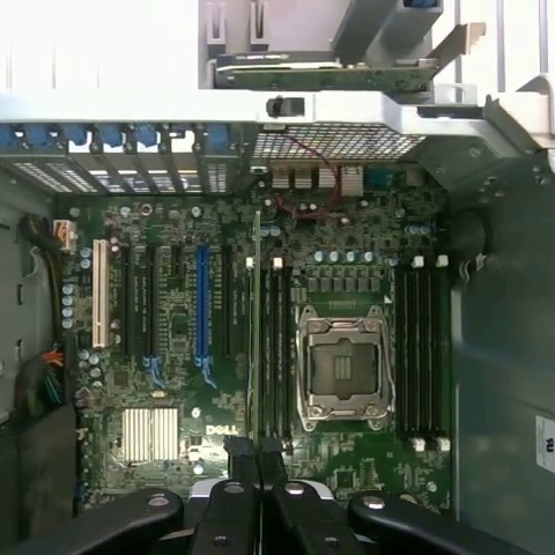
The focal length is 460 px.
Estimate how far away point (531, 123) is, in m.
0.236
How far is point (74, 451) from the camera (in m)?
0.346
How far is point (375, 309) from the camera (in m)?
0.378
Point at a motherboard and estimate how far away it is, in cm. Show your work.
Position in the image: (274, 311)
Endpoints: (78, 345), (449, 337)
Size in pixels = √((449 - 78)² + (345 - 337)²) = 371 px
Actual size ≈ 30.7 cm
Distance = focal length × actual size / size in pixels = 460 × 30.7 / 371 = 38.1 cm
